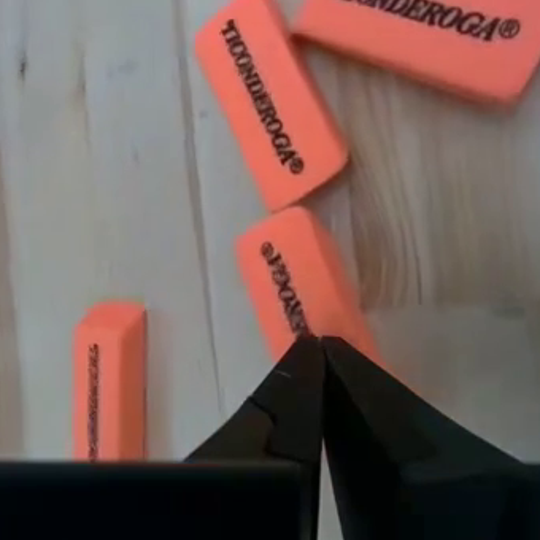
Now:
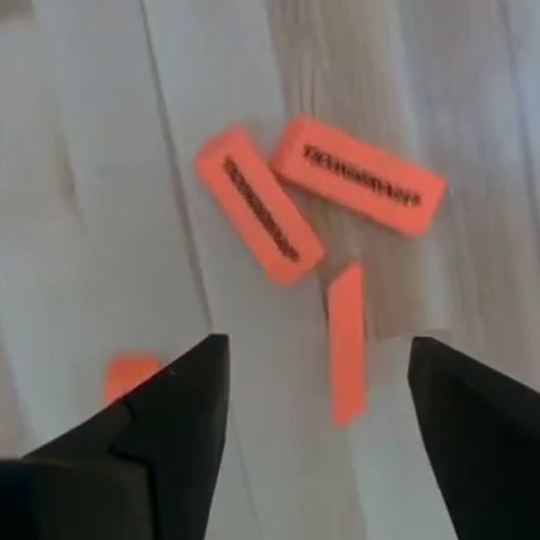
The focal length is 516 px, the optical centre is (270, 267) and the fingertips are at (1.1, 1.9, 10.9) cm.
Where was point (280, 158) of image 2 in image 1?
[300, 9]
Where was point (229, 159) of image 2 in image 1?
[231, 22]
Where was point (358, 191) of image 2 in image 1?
[405, 31]
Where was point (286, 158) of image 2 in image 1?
[301, 1]
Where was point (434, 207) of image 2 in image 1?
out of view
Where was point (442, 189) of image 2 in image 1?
out of view
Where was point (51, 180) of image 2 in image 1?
[67, 86]
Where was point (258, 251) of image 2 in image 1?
[249, 157]
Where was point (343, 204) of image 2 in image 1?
[380, 56]
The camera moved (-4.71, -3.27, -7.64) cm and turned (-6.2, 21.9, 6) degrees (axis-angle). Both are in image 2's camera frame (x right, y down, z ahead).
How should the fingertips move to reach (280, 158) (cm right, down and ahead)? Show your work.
Match in image 1: (300, 9)
Lens distortion: small
Corrected for the turn = (300, 9) rotated by (6.2, -21.9, -6) degrees = (57, -77)
Disparity in y = -77 - 158 = -235 px
Pixels from centre = -77 - 267 = -344 px
Depth = (focal length * move down - pixels from centre * move ahead) / disparity = (516 * (-3.27) - (-344) * (-7.64)) / (-235) = (-1687.32 - 2628.16) / (-235) = -4315.48 / (-235) = 18.4 cm
Right of the camera = (x - centre x) * depth / focal length = (280 - 270) * 18.4 / 516 = 0.4 cm
Down from the camera = (y - centre y) * depth / focal length = (158 - 267) * 18.4 / 516 = -3.9 cm
From the fingertips = (right, down, depth) - fingertips = (0.4, -3.9, 18.4) - (1.1, 1.9, 10.9) = (-0.7, -5.8, 7.5) cm
Between the fingers? no
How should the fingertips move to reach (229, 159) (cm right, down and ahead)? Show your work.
Match in image 1: (231, 22)
Lens distortion: small
Corrected for the turn = (231, 22) rotated by (6.2, -21.9, -6) degrees = (-30, -70)
Disparity in x = -30 - 229 = -259 px
Pixels from centre = -30 - 270 = -300 px
Depth = (focal length * move right - pixels from centre * move ahead) / disparity = (516 * (-4.71) - (-300) * (-7.64)) / (-259) = (-2430.36 - 2292) / (-259) = -4722.36 / (-259) = 18.2 cm
Right of the camera = (x - centre x) * depth / focal length = (229 - 270) * 18.2 / 516 = -1.4 cm
Down from the camera = (y - centre y) * depth / focal length = (159 - 267) * 18.2 / 516 = -3.8 cm
From the fingertips = (right, down, depth) - fingertips = (-1.4, -3.8, 18.2) - (1.1, 1.9, 10.9) = (-2.5, -5.7, 7.3) cm
Between the fingers? no
